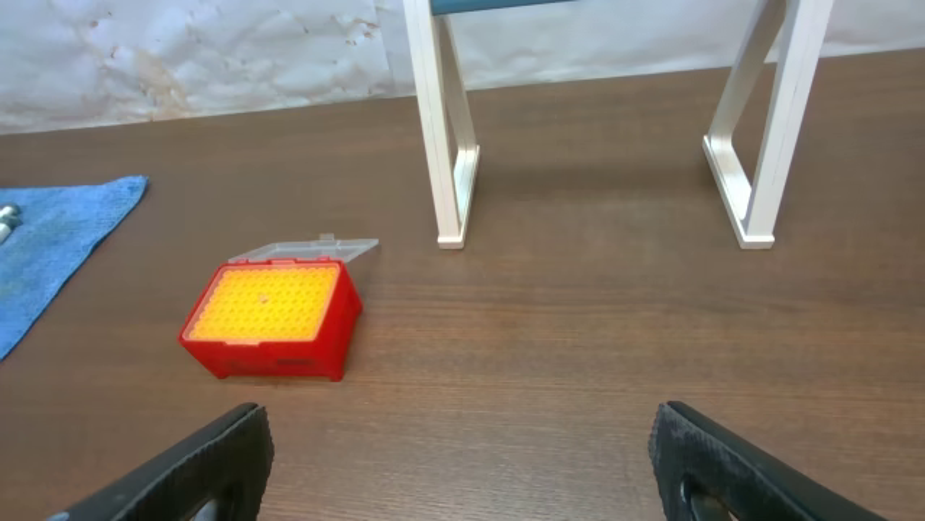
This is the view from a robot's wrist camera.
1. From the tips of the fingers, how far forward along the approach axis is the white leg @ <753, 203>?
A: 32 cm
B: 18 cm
A
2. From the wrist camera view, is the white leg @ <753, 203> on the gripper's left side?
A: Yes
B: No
B
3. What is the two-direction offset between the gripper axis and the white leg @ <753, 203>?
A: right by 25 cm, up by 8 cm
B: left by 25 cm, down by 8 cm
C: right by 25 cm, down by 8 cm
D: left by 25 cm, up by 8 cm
C
